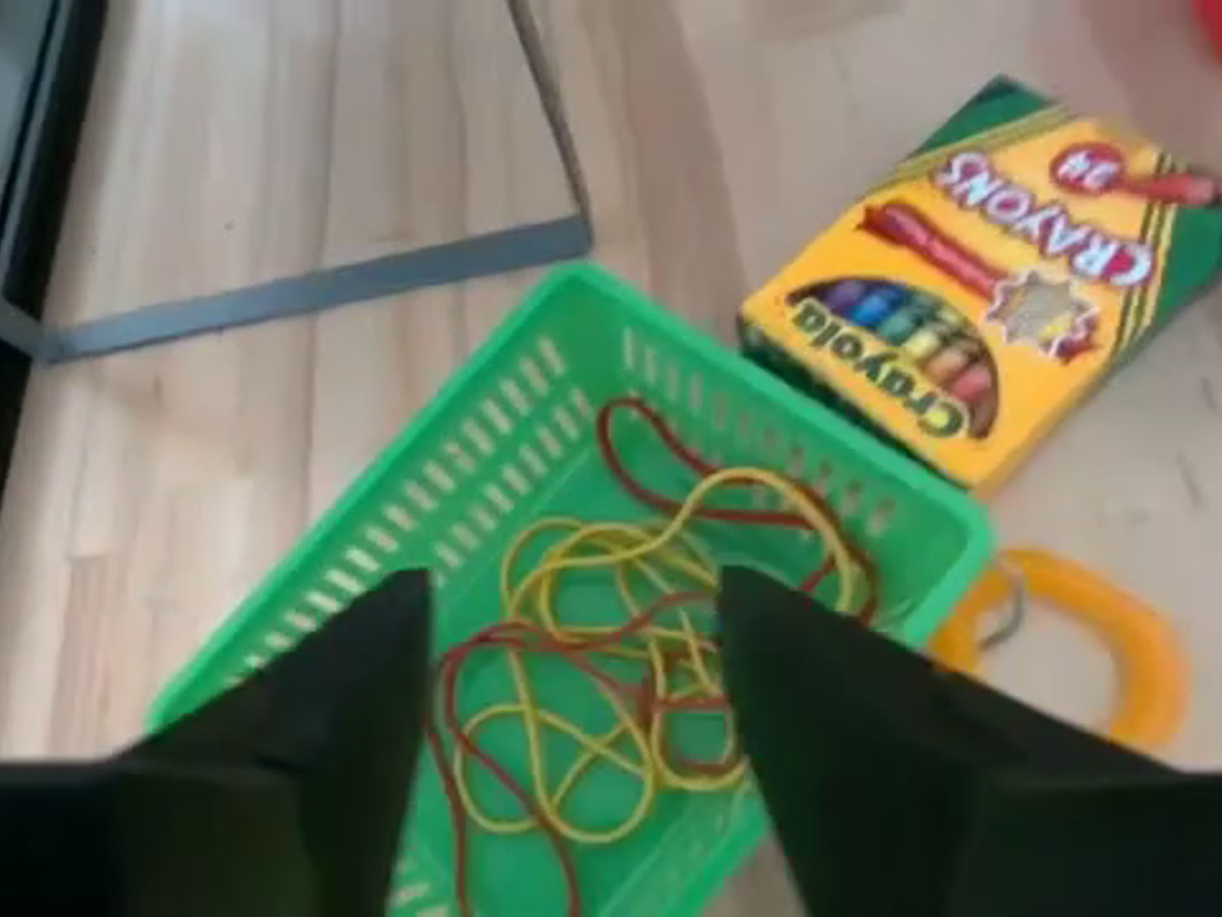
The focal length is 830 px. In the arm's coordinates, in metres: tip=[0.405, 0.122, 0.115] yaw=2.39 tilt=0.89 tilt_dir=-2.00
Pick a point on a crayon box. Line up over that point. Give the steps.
Crayon box: pixel (1004, 268)
Where the gripper would land: (715, 739)
Gap right in the picture ≈ 0.085 m
Gap up in the picture ≈ 0.100 m
Picture right, in the arm's axes = (cos(yaw), sin(yaw)) = (cos(2.39), sin(2.39)) = (-0.731, 0.683)
Picture up, in the arm's axes = (-sin(yaw), cos(yaw)) = (-0.683, -0.731)
Move = gap right × picture right + gap up × picture up = 0.085 × (-0.731, 0.683) + 0.100 × (-0.683, -0.731) = (-0.130, -0.015) m
Target = tip + move = (0.405, 0.122) + (-0.130, -0.015) = (0.275, 0.107) m
Distance to move = √((-0.130)² + (-0.015)²) = 0.131 m
Already lined up (within 0.02 m)? 0.131 ≥ 0.02, so no
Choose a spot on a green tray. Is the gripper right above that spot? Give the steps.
Green tray: pixel (490, 467)
Where the gripper would land: (715, 739)
Gap right in the picture ≈ -0.046 m
Gap up in the picture ≈ 0.068 m
Picture right, in the arm's axes = (cos(yaw), sin(yaw)) = (cos(2.39), sin(2.39)) = (-0.731, 0.683)
Picture up, in the arm's axes = (-sin(yaw), cos(yaw)) = (-0.683, -0.731)
Move = gap right × picture right + gap up × picture up = -0.046 × (-0.731, 0.683) + 0.068 × (-0.683, -0.731) = (-0.013, -0.081) m
Target = tip + move = (0.405, 0.122) + (-0.013, -0.081) = (0.392, 0.041) m
Distance to move = √((-0.013)² + (-0.081)²) = 0.082 m
Lined up (within 0.02 m)? 0.082 ≥ 0.02, so no
